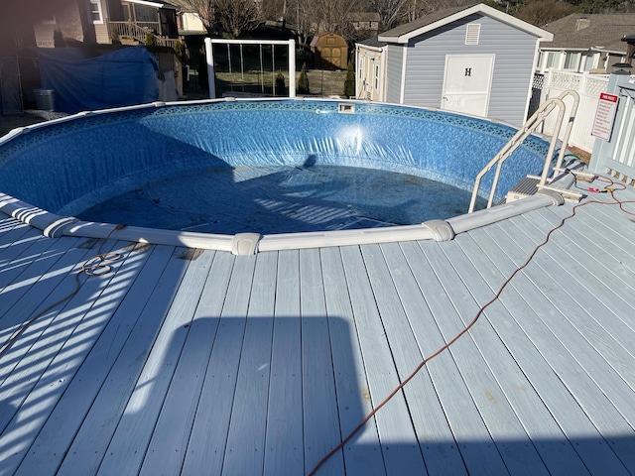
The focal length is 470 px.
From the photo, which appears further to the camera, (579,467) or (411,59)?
(411,59)

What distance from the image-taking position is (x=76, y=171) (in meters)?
10.0

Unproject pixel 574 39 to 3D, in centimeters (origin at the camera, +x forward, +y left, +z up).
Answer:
(2558, -1400, 1082)

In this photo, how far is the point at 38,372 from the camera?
265cm

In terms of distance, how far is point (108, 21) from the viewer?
22.8 meters

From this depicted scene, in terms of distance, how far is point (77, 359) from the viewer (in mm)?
2754

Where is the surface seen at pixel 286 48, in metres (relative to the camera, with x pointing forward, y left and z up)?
(31.92, 2.12, 12.89)

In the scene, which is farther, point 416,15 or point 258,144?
point 416,15

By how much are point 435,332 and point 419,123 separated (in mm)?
10330

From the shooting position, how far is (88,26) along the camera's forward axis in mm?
22641

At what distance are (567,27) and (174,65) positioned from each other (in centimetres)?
2421

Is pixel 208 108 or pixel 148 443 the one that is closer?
pixel 148 443

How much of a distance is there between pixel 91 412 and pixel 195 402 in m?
0.52

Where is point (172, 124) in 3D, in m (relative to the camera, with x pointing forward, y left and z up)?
(12.54, 3.87, 3.03)

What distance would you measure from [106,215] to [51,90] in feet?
23.3

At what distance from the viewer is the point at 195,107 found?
13.1 m

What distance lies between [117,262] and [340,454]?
8.16 ft

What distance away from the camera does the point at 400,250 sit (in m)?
4.00

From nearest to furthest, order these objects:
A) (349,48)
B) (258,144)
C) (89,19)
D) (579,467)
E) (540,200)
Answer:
1. (579,467)
2. (540,200)
3. (258,144)
4. (89,19)
5. (349,48)

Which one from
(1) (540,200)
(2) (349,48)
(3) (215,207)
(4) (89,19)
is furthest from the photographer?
(2) (349,48)

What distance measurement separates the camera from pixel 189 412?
2402mm

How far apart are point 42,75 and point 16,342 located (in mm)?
14210

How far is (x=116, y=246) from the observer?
404 cm
